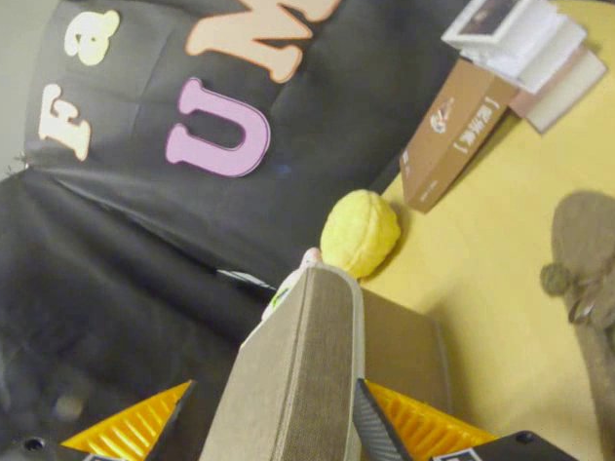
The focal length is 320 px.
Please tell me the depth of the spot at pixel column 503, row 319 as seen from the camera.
Approx. 25.7 centimetres.
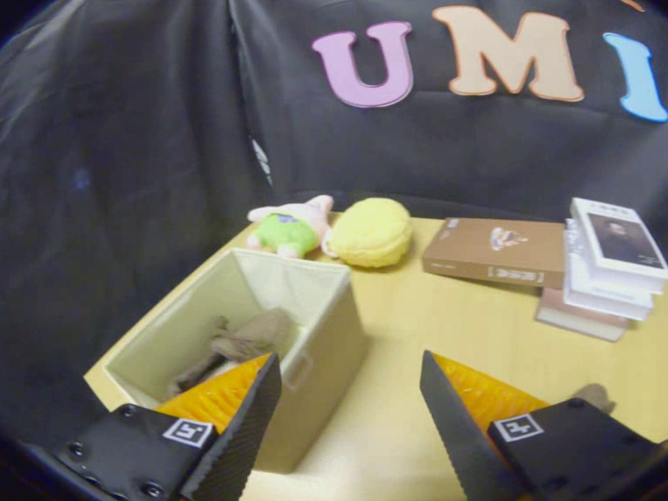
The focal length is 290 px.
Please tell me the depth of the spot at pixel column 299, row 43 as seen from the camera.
Approx. 68.6 centimetres.
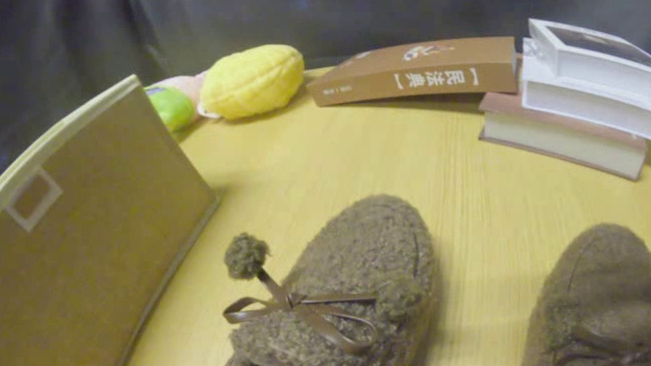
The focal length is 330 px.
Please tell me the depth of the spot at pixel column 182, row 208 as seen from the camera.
Approx. 29.1 centimetres.
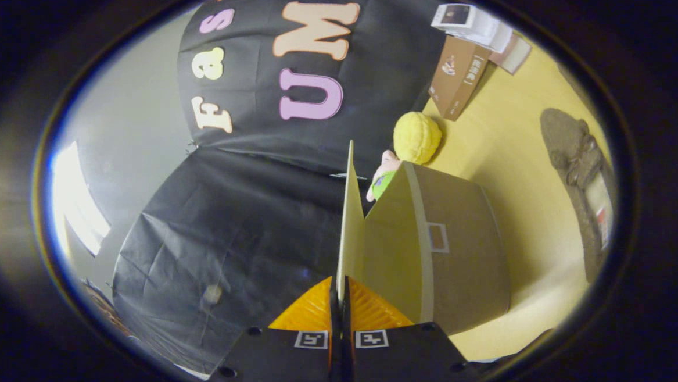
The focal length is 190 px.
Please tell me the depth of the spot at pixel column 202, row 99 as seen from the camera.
Approx. 75.3 centimetres.
